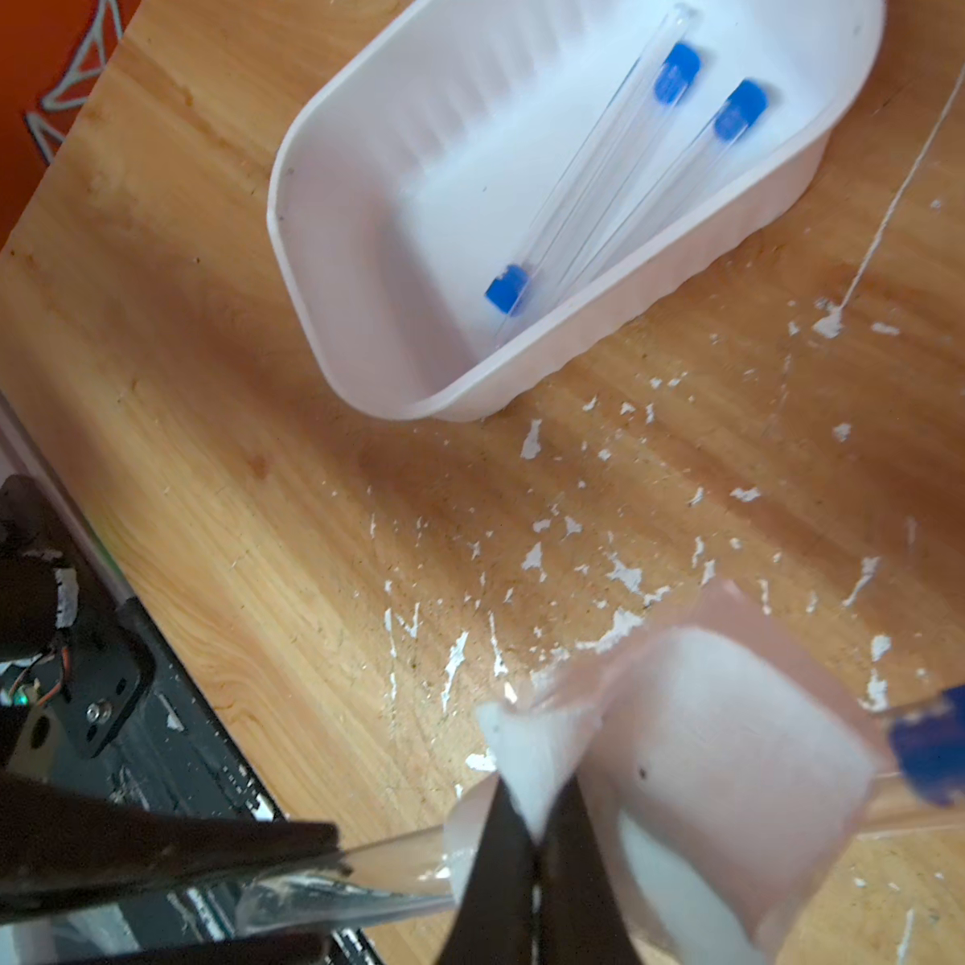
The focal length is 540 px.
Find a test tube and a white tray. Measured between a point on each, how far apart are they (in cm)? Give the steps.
Test tube: at (627, 132), depth ≈ 27.0 cm
White tray: at (423, 155), depth ≈ 30.0 cm
Difference in the image plane ≈ 10.8 cm
Depth difference = 30.0 − 27.0 = 3.0 cm
Straight-line distance = √(difference in the image plane² + depth difference²) = √(10.8² + 3.0²) = 11.2 cm
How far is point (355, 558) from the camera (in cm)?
29.7
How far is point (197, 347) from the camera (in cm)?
36.0
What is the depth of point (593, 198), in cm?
27.2
